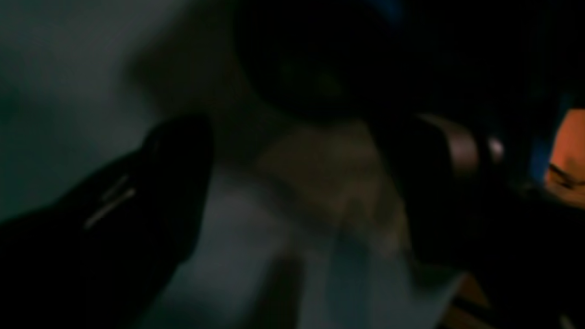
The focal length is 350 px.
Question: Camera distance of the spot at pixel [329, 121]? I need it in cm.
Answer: About 14.9 centimeters.

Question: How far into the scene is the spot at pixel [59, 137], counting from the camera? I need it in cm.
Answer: About 10.3 centimeters.

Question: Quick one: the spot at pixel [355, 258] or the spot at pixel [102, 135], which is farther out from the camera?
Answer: The spot at pixel [355, 258].

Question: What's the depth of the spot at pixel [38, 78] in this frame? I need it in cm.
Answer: About 9.9 centimeters.

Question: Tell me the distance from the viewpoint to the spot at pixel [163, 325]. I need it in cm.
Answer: About 12.4 centimeters.

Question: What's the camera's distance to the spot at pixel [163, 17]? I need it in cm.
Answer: About 11.3 centimeters.

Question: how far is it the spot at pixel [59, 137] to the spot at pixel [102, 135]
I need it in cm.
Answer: About 1.1 centimeters.

